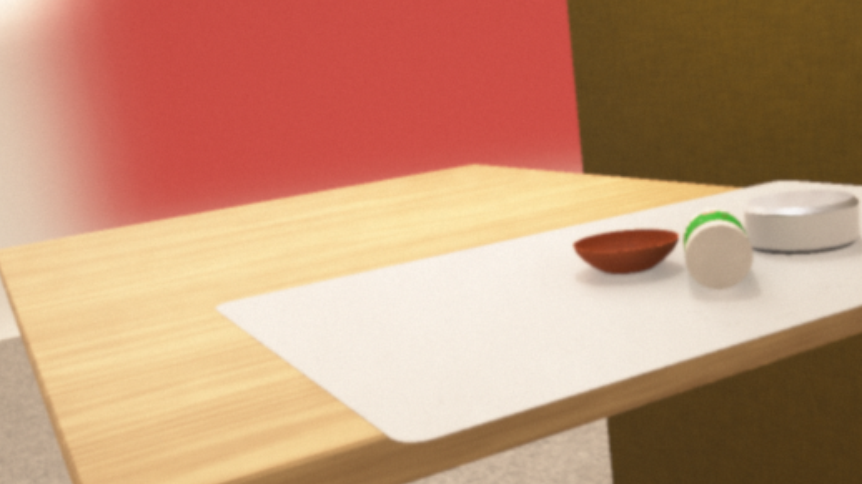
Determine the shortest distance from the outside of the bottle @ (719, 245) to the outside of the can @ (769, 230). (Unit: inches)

0.7 inches.

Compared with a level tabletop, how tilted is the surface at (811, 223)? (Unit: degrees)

90°.

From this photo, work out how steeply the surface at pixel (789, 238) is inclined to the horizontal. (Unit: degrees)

90°.

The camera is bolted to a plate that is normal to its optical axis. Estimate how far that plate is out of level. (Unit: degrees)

80°.

